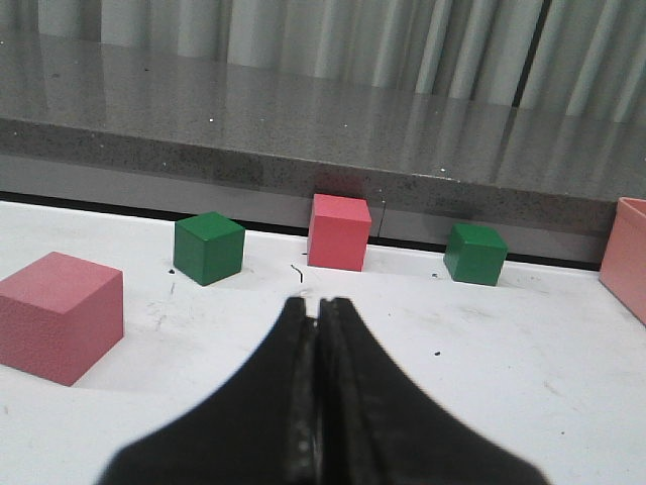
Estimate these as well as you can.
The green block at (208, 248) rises 0.049m from the table.
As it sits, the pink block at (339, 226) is 0.060m tall.
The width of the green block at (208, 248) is 0.064m.
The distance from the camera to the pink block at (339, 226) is 0.504m.
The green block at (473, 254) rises 0.049m from the table.
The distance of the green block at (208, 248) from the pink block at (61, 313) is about 0.154m.
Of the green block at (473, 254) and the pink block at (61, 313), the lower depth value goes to the pink block.
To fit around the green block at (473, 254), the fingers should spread 0.062m.
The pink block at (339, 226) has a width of 0.060m.
